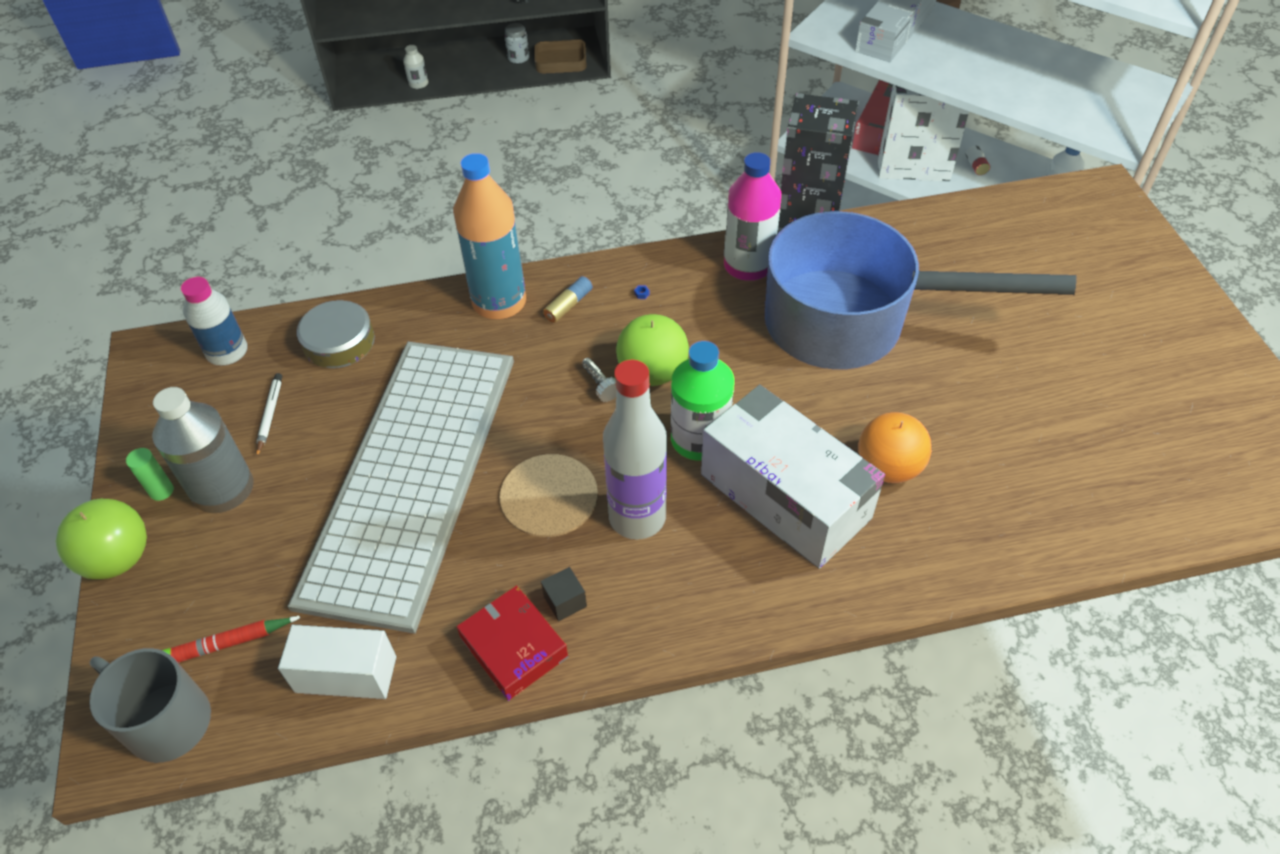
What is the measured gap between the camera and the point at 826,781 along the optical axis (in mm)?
1713

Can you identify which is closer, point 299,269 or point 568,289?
point 568,289

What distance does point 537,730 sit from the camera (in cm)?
177.5

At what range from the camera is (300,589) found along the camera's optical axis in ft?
3.381

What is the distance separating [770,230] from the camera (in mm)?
1247

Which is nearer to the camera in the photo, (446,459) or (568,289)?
(446,459)

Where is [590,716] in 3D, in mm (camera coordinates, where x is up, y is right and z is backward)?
(-500, -86, -1789)

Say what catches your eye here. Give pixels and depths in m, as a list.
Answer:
- bottle [635, 457]: 0.963 m

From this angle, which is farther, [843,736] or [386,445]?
[843,736]

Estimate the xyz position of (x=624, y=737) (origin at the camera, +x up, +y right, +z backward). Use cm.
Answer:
(-52.9, -2.6, -176.5)

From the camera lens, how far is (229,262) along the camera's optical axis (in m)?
2.500

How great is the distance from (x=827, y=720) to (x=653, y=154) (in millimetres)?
1570

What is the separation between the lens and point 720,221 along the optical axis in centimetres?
255.8

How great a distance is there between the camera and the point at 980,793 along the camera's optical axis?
1.697m

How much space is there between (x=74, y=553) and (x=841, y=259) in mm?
912

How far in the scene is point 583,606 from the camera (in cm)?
102.4

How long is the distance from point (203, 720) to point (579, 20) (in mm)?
2586

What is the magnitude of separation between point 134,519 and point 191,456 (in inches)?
3.57
